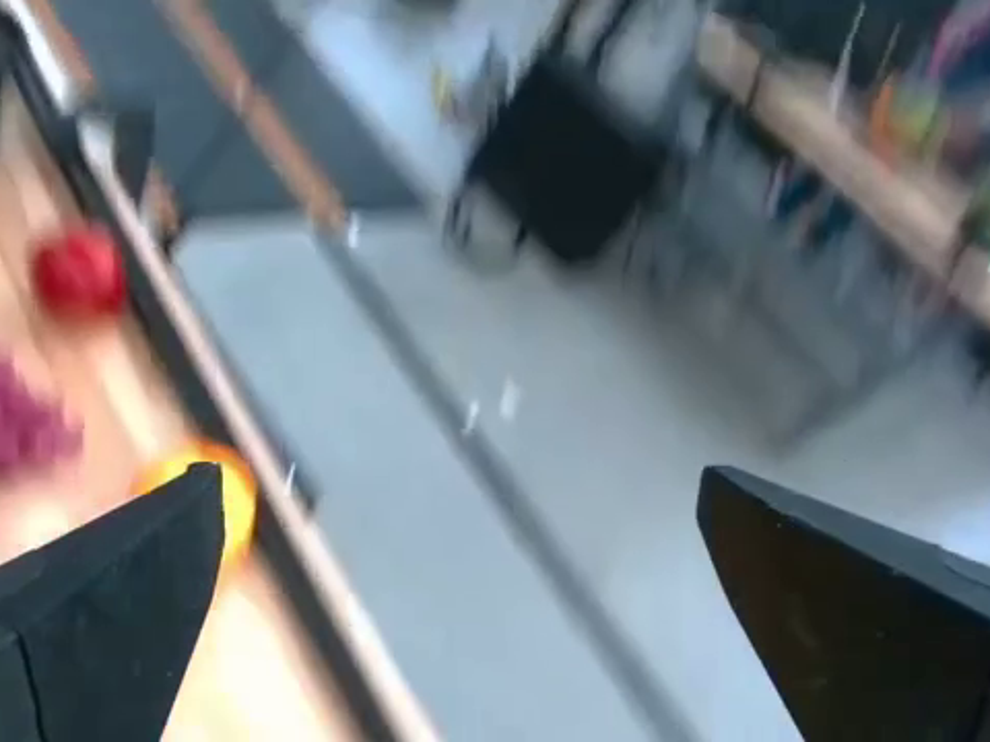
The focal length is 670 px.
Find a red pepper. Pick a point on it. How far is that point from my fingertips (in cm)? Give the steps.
Where the fingertips would meet: pixel (472, 488), depth ≈ 10.9 cm
Red pepper: pixel (77, 268), depth ≈ 42.8 cm
Ahead = object depth - fingertip depth = 42.8 - 10.9 = 31.9 cm
Right of the fingertips ≈ -22.4 cm
Down from the fingertips ≈ -8.7 cm
Straight-line distance = √(ahead² + right² + down²) = √(31.9² + (-22.4)² + (-8.7)²) = 39.9 cm
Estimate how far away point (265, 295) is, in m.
1.741
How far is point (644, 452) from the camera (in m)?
2.091
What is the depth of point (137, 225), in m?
0.521
